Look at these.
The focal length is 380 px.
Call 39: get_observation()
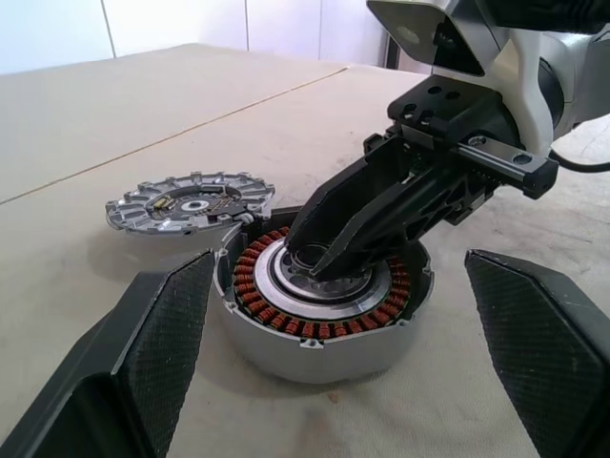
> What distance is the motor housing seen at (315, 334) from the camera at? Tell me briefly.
Somewhere near 137 millimetres.
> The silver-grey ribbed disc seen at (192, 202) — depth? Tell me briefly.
Around 210 millimetres.
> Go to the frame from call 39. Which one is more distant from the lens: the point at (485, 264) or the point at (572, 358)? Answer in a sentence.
That's the point at (485, 264).
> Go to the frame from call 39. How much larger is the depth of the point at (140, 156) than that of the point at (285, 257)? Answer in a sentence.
My estimate is 145 millimetres.
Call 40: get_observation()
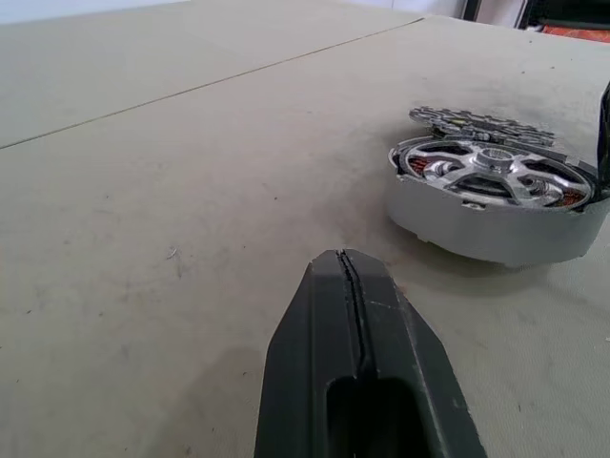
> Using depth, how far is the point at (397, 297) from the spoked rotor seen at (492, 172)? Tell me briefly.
approx 112 millimetres
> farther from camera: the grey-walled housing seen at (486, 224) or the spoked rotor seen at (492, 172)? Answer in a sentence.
The spoked rotor sits farther back.
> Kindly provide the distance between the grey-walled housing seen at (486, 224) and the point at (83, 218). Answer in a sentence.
It's about 165 millimetres.
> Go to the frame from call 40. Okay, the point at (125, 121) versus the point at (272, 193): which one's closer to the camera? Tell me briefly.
The point at (272, 193), I think.
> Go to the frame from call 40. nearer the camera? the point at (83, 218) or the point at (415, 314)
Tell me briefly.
Looks like the point at (415, 314).
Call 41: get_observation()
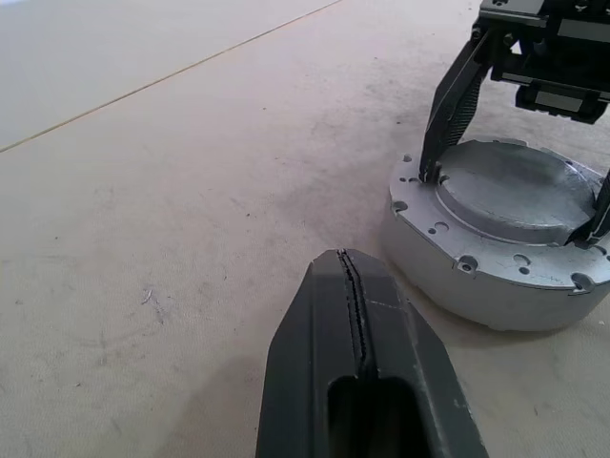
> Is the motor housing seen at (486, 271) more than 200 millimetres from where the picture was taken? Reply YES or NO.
NO.
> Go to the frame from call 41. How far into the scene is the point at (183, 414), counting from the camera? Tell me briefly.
123 millimetres.
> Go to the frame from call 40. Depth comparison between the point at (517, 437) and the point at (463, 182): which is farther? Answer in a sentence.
The point at (463, 182) is further away.
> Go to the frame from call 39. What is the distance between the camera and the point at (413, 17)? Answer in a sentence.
It's roughly 133 millimetres from the lens.
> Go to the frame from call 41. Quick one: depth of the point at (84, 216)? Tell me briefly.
Depth: 192 millimetres.
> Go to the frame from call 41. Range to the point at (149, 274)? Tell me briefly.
Looks like 164 millimetres.
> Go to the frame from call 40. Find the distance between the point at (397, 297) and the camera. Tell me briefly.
Roughly 70 millimetres from the viewpoint.
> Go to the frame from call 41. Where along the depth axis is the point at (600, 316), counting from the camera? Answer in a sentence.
Its depth is about 150 millimetres.
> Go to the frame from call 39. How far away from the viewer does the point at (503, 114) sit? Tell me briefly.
149 millimetres or so.
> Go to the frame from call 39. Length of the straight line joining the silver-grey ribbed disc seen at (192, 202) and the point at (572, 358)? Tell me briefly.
Estimated: 186 millimetres.
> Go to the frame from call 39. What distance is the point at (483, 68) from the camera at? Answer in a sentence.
I'd estimate 133 millimetres.
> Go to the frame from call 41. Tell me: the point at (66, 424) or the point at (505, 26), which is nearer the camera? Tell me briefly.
The point at (66, 424), I think.
